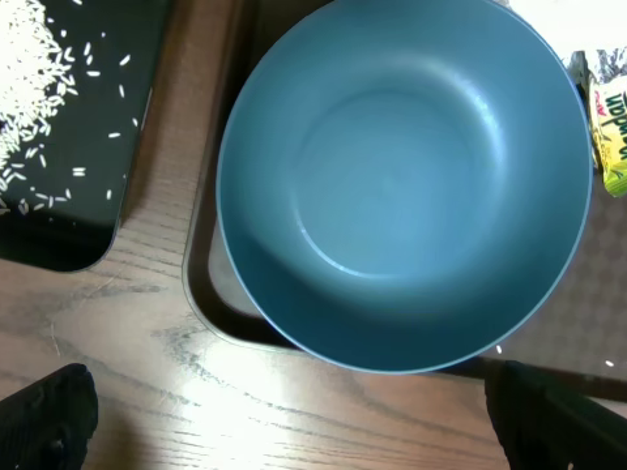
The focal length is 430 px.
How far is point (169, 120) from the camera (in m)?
0.250
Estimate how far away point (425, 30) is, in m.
0.235
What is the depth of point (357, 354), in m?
0.246
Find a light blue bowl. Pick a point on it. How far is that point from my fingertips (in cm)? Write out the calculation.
Where the fingertips would meet: at (284, 386), depth ~ 9.5 cm
Light blue bowl: at (404, 182), depth ~ 27.0 cm
Ahead = object depth - fingertip depth = 27.0 - 9.5 = 17.5 cm
Right of the fingertips ~ 7.4 cm
Down from the fingertips ~ -6.8 cm
Distance = sqrt(ahead**2 + right**2 + down**2) = sqrt(17.5**2 + 7.4**2 + (-6.8)**2) = 20.2 cm
